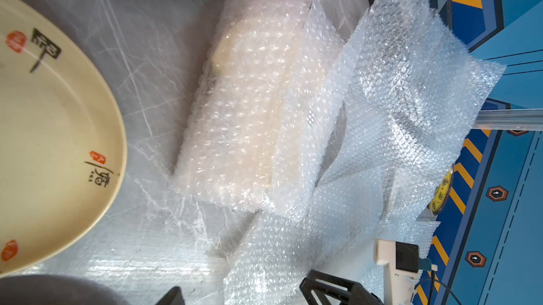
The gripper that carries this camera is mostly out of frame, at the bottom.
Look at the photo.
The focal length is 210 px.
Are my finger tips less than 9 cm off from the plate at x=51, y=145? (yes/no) no
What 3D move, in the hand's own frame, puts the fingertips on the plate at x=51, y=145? left 14.0 cm, then up 4.5 cm, then forward 6.8 cm
